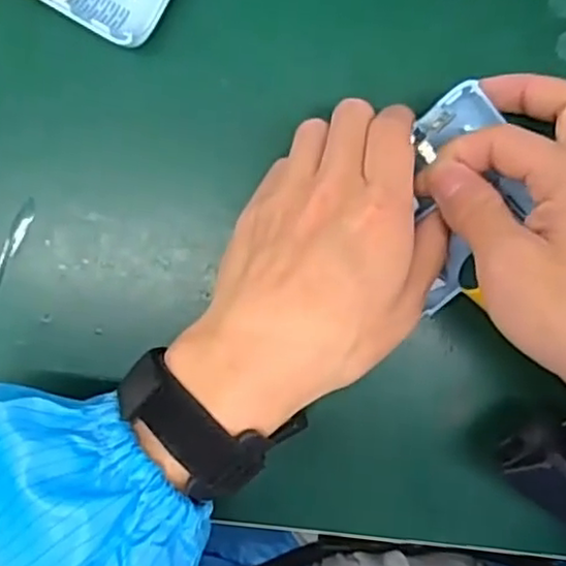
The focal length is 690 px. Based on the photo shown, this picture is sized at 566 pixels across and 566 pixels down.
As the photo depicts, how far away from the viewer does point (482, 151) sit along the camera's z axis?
11.25 inches

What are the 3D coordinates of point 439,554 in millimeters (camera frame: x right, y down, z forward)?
(84, 147, 366)

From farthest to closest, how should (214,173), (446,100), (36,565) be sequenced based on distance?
(214,173) → (446,100) → (36,565)

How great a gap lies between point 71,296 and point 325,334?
0.456ft

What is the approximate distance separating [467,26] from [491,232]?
0.375 feet

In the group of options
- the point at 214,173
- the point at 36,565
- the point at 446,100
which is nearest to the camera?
the point at 36,565

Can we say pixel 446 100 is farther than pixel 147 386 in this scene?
Yes

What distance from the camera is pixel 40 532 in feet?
0.766

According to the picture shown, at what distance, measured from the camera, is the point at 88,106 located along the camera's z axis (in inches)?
12.91

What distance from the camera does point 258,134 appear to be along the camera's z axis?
13.34 inches

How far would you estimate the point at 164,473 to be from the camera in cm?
24.9

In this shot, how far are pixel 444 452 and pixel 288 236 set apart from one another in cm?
14.3

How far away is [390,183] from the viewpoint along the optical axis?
0.911ft

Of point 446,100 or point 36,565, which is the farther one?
point 446,100

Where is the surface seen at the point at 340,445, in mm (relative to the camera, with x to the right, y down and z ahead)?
(28, 81, 337)

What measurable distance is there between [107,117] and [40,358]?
12.0 cm

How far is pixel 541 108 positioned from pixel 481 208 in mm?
61

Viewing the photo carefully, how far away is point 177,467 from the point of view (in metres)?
0.251

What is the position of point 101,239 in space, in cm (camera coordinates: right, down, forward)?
(-8.7, -2.0, 33.0)

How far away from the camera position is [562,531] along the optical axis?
32.2 cm

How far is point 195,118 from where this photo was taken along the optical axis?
334 millimetres

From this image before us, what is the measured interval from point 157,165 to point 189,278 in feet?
0.181
